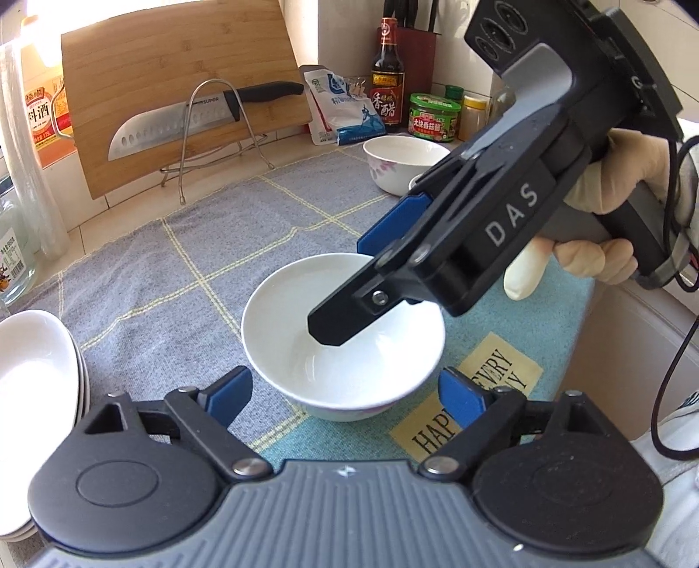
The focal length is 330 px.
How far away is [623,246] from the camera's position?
0.364 feet

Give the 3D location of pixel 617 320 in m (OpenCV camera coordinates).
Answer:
(0.552, 0.055, 0.485)

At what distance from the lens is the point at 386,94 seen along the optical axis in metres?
0.540

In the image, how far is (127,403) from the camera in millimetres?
80

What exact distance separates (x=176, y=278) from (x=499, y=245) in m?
0.275

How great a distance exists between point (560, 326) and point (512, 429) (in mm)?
212

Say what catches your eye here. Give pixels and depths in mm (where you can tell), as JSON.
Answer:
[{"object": "flowered bowl", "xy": [401, 161]}, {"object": "grey checked towel", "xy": [183, 270], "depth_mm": 279}, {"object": "knife", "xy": [157, 129], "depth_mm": 319}, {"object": "cutting board", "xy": [175, 87], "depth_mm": 320}, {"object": "plain white bowl", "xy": [345, 349]}, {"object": "teal mat", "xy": [493, 345], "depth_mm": 225}]

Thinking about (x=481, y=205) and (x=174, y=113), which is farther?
(x=174, y=113)

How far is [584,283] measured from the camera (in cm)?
28.0

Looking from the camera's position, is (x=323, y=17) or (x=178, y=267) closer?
(x=178, y=267)

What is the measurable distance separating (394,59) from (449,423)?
615mm

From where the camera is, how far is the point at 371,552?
38 mm

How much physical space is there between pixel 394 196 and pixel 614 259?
0.295 metres

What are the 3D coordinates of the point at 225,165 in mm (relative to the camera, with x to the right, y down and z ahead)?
(-189, -203, 463)

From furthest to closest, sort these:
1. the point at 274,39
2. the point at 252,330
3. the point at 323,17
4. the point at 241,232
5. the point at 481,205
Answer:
the point at 323,17 → the point at 274,39 → the point at 241,232 → the point at 252,330 → the point at 481,205

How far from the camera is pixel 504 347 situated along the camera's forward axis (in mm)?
224

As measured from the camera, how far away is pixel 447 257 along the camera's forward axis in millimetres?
80

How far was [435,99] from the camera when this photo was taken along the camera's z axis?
1.817 feet
